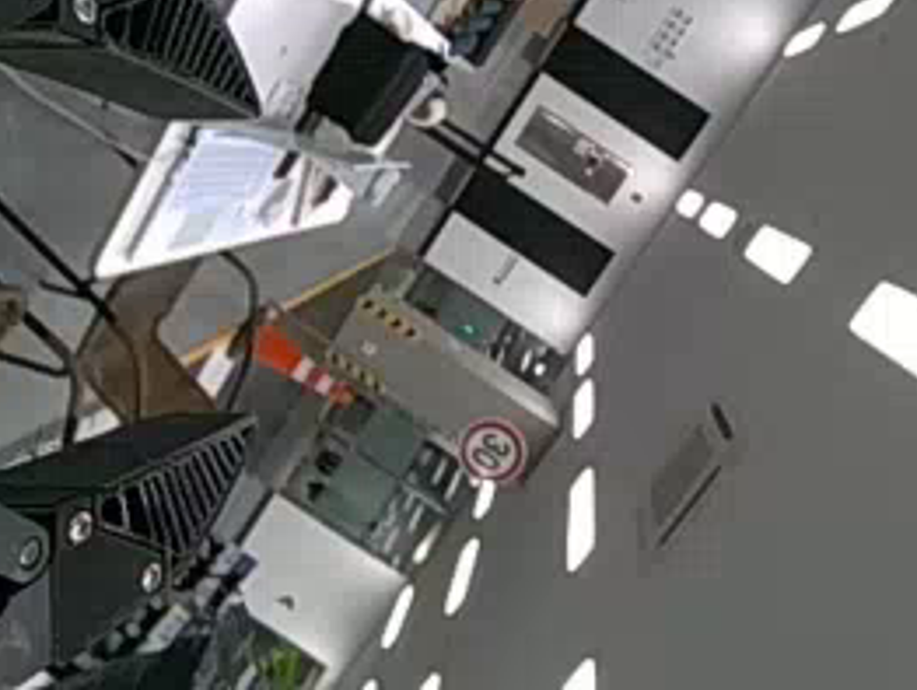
(1) Is the round red-rimmed sign more than 0.56 m in width? Reply YES or NO.
Solution: NO.
